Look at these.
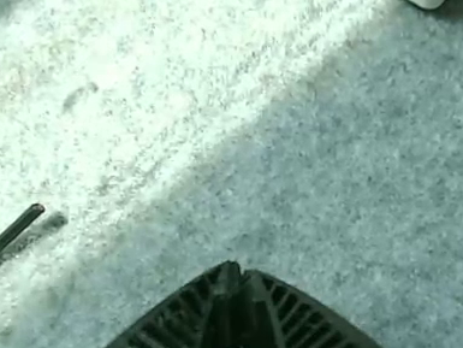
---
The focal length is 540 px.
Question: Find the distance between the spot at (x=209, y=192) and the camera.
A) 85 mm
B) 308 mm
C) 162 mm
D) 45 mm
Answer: C

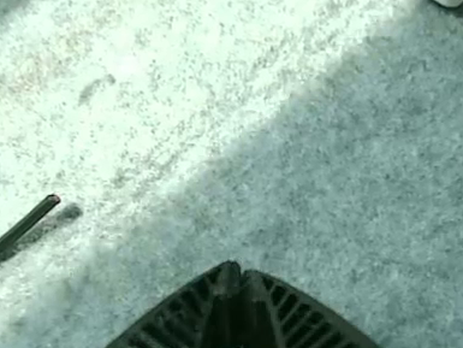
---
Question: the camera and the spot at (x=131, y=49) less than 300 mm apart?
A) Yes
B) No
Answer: A

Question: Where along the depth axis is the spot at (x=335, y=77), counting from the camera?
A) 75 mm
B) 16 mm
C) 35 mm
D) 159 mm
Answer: D

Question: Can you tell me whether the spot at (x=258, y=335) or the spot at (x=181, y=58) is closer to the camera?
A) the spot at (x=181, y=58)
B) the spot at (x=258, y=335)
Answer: B

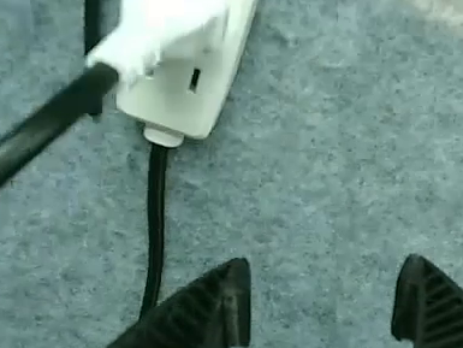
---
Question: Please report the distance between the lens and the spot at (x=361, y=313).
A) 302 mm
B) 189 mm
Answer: B

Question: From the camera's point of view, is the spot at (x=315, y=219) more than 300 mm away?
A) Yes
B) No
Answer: B

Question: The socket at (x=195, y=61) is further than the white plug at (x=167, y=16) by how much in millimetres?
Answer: 29 mm

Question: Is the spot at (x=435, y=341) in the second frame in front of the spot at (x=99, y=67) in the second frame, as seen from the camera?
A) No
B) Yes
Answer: B

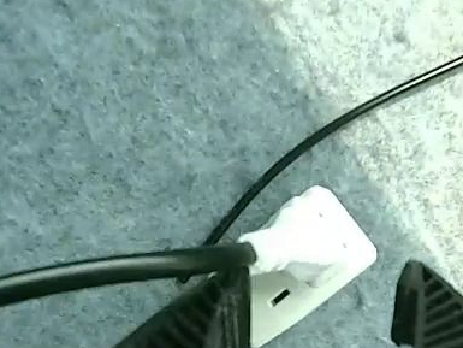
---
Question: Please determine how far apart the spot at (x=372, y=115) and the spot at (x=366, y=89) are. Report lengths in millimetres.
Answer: 9 mm

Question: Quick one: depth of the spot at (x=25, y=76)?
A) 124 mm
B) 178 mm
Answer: B

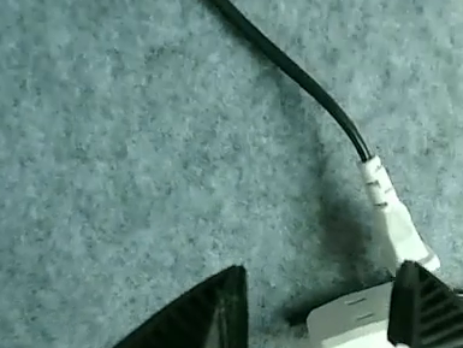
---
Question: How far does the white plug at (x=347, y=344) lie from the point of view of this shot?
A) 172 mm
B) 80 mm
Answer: A

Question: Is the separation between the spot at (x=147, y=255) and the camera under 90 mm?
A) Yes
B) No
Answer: B

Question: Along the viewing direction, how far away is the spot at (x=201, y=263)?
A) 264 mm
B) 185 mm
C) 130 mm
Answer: B

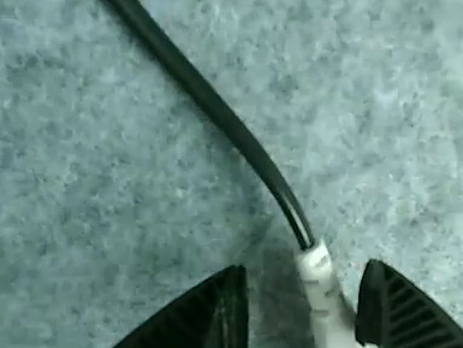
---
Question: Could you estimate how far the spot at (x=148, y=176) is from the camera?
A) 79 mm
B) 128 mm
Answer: B

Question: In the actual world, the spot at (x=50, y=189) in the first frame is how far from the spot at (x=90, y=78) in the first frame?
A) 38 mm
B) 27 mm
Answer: A

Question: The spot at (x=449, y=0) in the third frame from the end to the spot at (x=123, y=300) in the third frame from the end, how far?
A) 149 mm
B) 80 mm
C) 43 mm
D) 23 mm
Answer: A

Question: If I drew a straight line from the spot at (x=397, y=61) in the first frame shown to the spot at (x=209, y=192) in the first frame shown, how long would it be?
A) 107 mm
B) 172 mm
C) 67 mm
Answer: C

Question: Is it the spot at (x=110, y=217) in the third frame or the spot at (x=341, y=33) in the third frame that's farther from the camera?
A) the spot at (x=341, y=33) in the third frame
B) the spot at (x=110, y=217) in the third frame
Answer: B

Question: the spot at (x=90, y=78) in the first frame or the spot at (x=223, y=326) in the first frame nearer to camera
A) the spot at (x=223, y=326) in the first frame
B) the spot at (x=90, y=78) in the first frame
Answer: A

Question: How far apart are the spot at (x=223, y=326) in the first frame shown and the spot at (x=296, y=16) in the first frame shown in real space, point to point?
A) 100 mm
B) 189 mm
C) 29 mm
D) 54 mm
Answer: A

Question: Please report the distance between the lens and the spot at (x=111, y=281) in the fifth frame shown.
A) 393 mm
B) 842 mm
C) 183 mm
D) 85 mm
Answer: C

